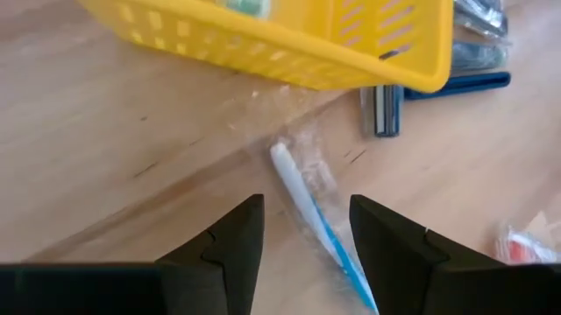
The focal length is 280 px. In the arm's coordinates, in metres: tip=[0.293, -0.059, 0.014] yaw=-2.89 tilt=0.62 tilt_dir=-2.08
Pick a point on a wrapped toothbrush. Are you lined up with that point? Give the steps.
Wrapped toothbrush: pixel (311, 220)
Where the gripper would land if lowered vertically: (291, 206)
Offset right in the image: about 0.010 m
Offset up in the image: about -0.006 m
Image right, in the arm's axes = (cos(yaw), sin(yaw)) = (cos(-2.89), sin(-2.89)) = (-0.969, -0.249)
Image up, in the arm's axes = (-sin(yaw), cos(yaw)) = (0.249, -0.969)
Move = offset right * image right + offset up * image up = 0.010 * (-0.969, -0.249) + (-0.006) * (0.249, -0.969) = (-0.011, 0.003) m
Target = tip + move = (0.293, -0.059) + (-0.011, 0.003) = (0.282, -0.056) m
Length of the move = sqrt((-0.011)^2 + 0.003^2) = 0.011 m
Lined up (within 0.02 m)? 0.011 < 0.02, so yes
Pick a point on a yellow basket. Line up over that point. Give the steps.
Yellow basket: pixel (289, 39)
Where the gripper would land if lowered vertically: (291, 206)
Offset right in the image: about -0.029 m
Offset up in the image: about 0.043 m
Image right, in the arm's axes = (cos(yaw), sin(yaw)) = (cos(-2.89), sin(-2.89)) = (-0.969, -0.249)
Image up, in the arm's axes = (-sin(yaw), cos(yaw)) = (0.249, -0.969)
Move = offset right * image right + offset up * image up = -0.029 * (-0.969, -0.249) + 0.043 * (0.249, -0.969) = (0.039, -0.034) m
Target = tip + move = (0.293, -0.059) + (0.039, -0.034) = (0.332, -0.093) m
Length of the move = sqrt(0.039^2 + (-0.034)^2) = 0.052 m
Lined up before the move (within 0.02 m)? 0.052 >= 0.02, so no
